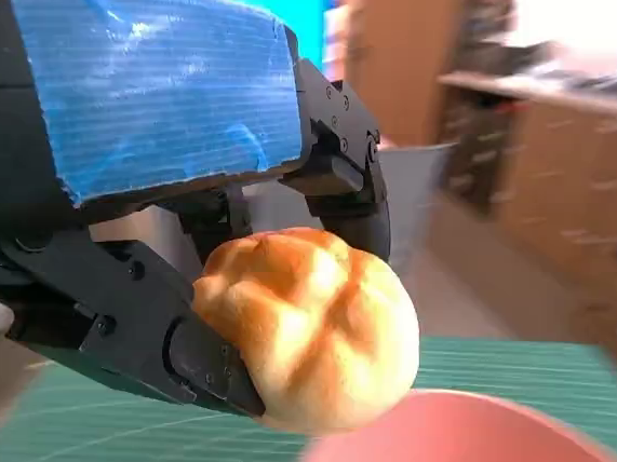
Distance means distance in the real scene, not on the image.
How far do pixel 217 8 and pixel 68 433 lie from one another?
1.198 ft

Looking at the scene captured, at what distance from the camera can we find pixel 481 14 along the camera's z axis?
9.237ft

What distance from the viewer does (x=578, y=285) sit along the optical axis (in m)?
1.83

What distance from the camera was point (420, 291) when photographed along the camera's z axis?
1.84 meters

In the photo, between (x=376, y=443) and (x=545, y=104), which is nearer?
(x=376, y=443)

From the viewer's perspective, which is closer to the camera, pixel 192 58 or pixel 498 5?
pixel 192 58

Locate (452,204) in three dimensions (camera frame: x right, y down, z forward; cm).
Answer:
(99.4, -18.2, 294.3)

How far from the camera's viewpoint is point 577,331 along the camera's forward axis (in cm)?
160.4

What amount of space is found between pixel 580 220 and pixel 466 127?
1.14m

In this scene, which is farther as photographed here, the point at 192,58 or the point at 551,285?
the point at 551,285

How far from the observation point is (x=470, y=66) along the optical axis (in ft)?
9.76

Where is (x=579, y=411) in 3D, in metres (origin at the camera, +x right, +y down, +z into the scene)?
(0.252, 0.168, 0.389)

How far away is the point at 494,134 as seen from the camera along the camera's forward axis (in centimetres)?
256.8

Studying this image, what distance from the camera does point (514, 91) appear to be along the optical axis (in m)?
2.40

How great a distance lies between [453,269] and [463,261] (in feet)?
0.38

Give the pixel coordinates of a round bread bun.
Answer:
(309,329)

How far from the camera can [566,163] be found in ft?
6.62

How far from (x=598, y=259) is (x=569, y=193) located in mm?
352
